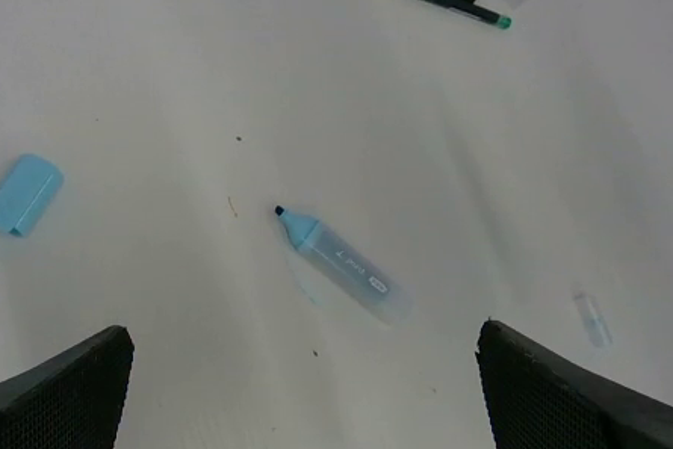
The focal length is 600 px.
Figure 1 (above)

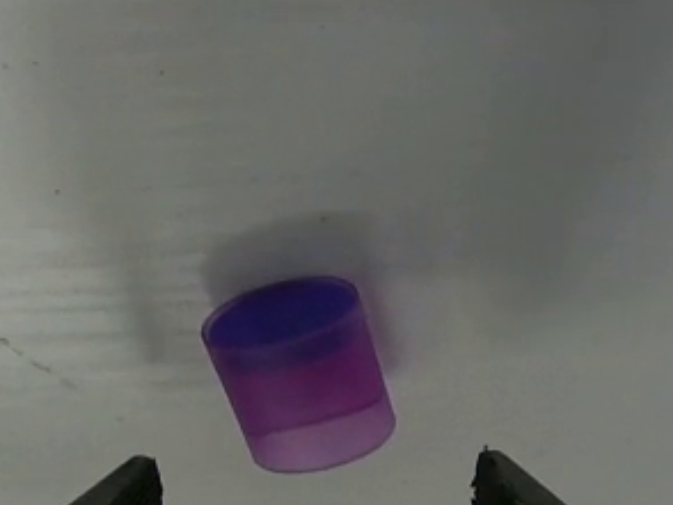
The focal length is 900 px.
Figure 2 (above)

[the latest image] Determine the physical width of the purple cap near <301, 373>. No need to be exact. 26 millimeters or so.
